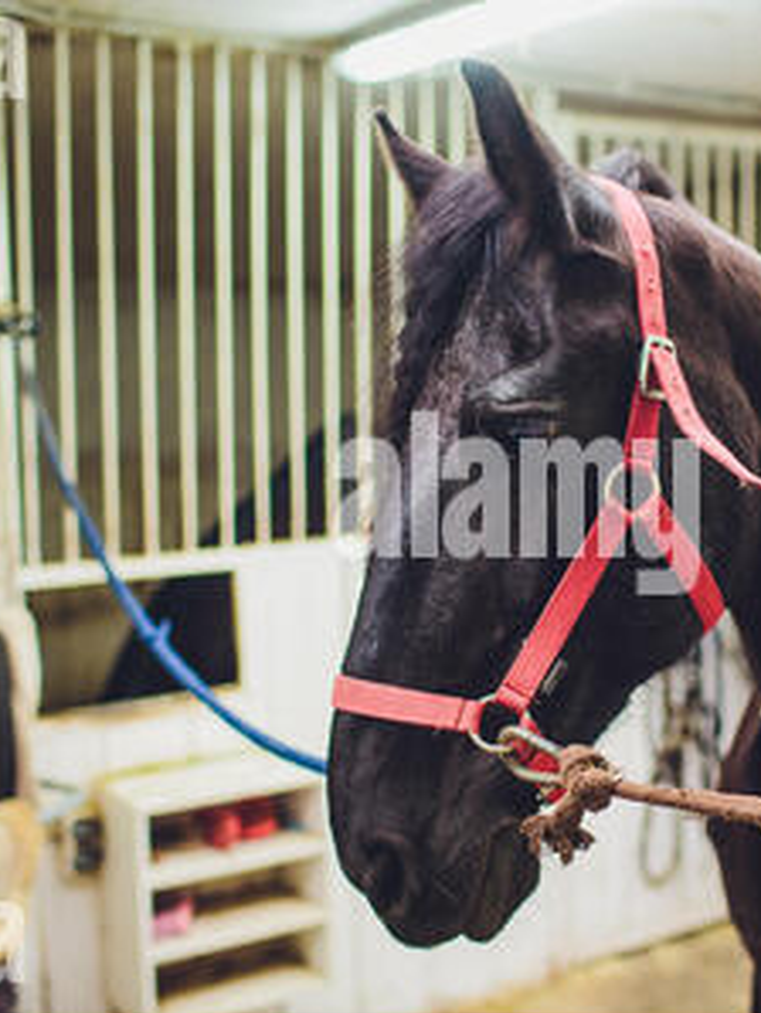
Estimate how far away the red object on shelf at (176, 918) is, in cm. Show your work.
Opposite edges: (173, 892), (173, 937)
Physical size ≈ 11.3 cm
Apparent size = 937 - 892 = 45 px
Focal length ≈ 1110 px
Distance = focal length * physical size / apparent size = 1110 * 11.3 / 45 = 278.7 cm
